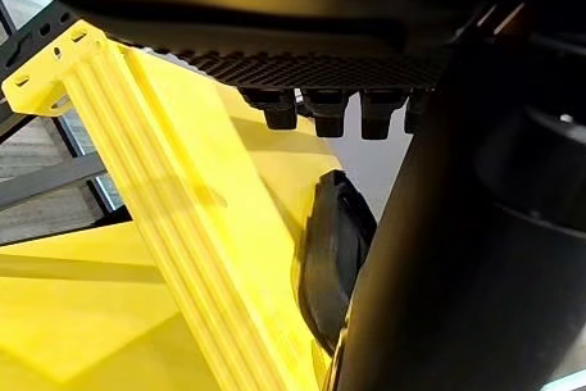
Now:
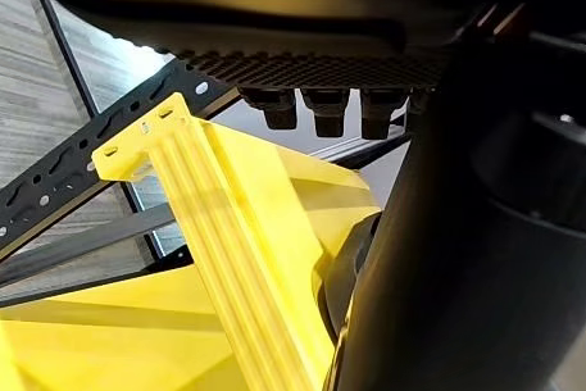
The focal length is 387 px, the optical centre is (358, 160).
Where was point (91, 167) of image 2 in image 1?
[2, 99]
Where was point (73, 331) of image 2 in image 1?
[14, 284]
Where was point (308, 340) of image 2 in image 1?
[244, 271]
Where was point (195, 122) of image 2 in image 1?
[112, 44]
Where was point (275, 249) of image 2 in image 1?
[207, 181]
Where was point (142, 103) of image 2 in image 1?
[53, 25]
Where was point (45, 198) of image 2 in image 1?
out of view
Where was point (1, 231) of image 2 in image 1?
out of view
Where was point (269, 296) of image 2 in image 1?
[200, 228]
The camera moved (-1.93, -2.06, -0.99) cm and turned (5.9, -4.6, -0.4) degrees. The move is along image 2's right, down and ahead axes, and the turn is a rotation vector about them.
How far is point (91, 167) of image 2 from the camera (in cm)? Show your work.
In image 1: (2, 99)
Lens distortion: small
Without the rotation = (2, 99) rotated by (-5.9, 4.6, 0.4) degrees = (59, 140)
Parallax in x = 59 − 91 = -32 px
Pixels from centre = 59 − 358 = -299 px
Depth = (focal length × move right − pixels from centre × move ahead) / parallax = (387 × (-1.93) − (-299) × (-0.99)) / (-32) = (-746.91 − 296.01) / (-32) = -1042.92 / (-32) = 32.6 cm
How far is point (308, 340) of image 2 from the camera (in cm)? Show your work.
In image 1: (244, 271)
Lens distortion: small
Without the rotation = (244, 271) rotated by (-5.9, 4.6, 0.4) degrees = (273, 312)
Parallax in x = 273 − 308 = -35 px
Pixels from centre = 273 − 358 = -85 px
Depth = (focal length × move right − pixels from centre × move ahead) / parallax = (387 × (-1.93) − (-85) × (-0.99)) / (-35) = (-746.91 − 84.15) / (-35) = -831.06 / (-35) = 23.7 cm
